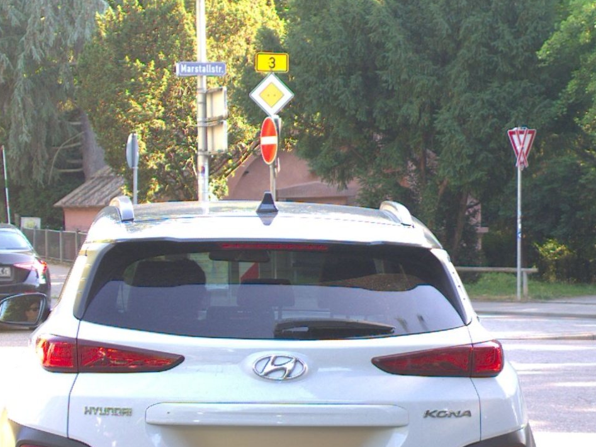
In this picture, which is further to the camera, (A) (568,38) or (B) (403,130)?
(B) (403,130)

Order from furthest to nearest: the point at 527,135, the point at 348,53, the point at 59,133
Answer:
the point at 59,133 → the point at 348,53 → the point at 527,135

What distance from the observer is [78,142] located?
7056cm

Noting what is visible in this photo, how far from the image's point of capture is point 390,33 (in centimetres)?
4079

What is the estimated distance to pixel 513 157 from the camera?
4110 cm

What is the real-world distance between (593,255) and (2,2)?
21.8 metres

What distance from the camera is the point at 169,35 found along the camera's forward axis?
163ft

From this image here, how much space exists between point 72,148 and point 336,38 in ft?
90.0

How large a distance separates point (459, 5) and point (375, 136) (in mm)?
4445

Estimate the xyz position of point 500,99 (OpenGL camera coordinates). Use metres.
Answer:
(3.76, 2.28, -40.00)

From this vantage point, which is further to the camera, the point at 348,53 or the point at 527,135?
the point at 348,53

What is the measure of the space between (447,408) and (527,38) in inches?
1333

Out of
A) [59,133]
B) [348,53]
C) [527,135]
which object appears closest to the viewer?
[527,135]

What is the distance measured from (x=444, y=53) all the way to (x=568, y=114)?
2.72 meters

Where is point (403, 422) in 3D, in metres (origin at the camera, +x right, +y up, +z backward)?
(0.31, -0.58, -6.36)

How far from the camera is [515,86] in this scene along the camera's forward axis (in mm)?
40374

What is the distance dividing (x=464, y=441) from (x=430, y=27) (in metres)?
35.2

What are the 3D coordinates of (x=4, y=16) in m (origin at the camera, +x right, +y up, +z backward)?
(-8.98, 6.27, -66.18)

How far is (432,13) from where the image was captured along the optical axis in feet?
136

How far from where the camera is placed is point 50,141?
221ft

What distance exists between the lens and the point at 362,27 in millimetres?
41563

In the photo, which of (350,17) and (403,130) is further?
(403,130)

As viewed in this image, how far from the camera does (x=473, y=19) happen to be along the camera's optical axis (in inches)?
1589
